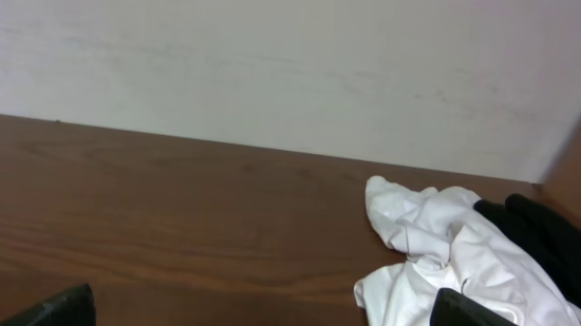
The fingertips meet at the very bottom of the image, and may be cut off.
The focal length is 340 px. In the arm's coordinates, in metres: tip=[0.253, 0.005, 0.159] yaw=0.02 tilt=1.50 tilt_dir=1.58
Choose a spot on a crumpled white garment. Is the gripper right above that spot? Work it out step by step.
Crumpled white garment: pixel (456, 268)
Spot straight below the gripper: below the picture
Offset right in the picture ≈ 0.208 m
Offset up in the picture ≈ 0.198 m
Picture right, in the arm's axes = (cos(yaw), sin(yaw)) = (cos(0.02), sin(0.02)) = (1.000, 0.020)
Picture up, in the arm's axes = (-sin(yaw), cos(yaw)) = (-0.020, 1.000)
Move = offset right · picture right + offset up · picture up = 0.208 · (1.000, 0.020) + 0.198 · (-0.020, 1.000) = (0.204, 0.202) m
Target = tip + move = (0.253, 0.005) + (0.204, 0.202) = (0.457, 0.207) m
Length of the move = √(0.204² + 0.202²) = 0.287 m
Lined up (within 0.02 m)? 0.287 ≥ 0.02, so no
